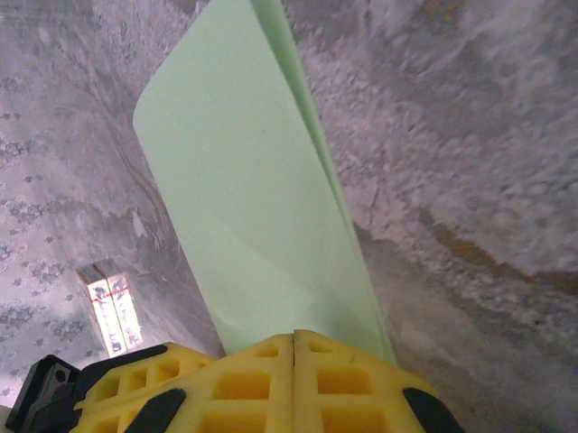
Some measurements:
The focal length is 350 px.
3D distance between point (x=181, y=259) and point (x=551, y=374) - 15cm
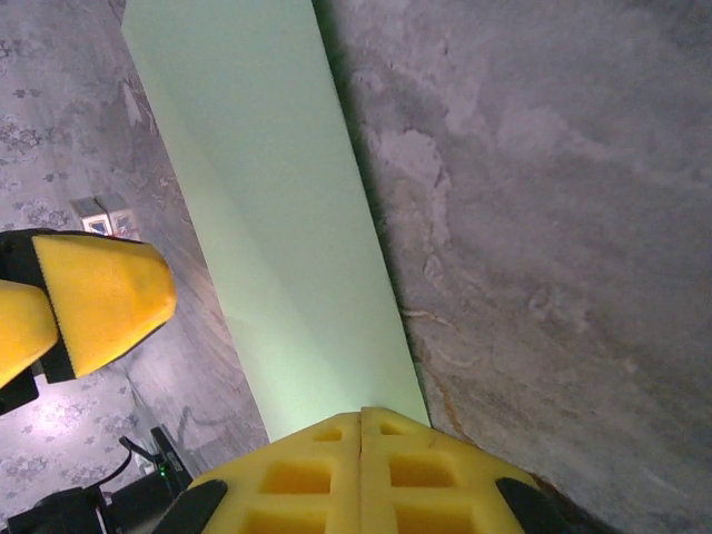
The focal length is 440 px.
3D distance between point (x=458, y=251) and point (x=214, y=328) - 14cm
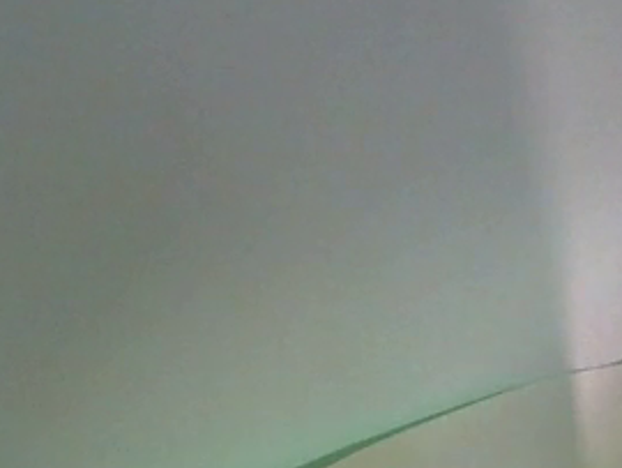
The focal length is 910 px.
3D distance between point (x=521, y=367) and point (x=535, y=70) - 4cm
